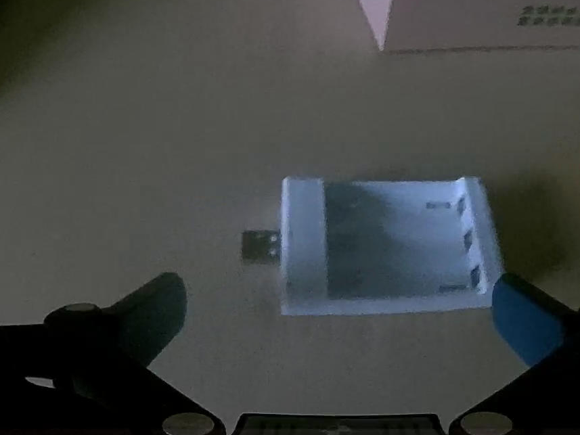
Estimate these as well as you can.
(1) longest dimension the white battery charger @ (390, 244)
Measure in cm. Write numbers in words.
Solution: seven centimetres
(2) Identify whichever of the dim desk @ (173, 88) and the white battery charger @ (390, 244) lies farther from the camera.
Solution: the dim desk
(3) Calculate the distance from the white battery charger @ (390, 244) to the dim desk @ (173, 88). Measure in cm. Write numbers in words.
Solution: twelve centimetres
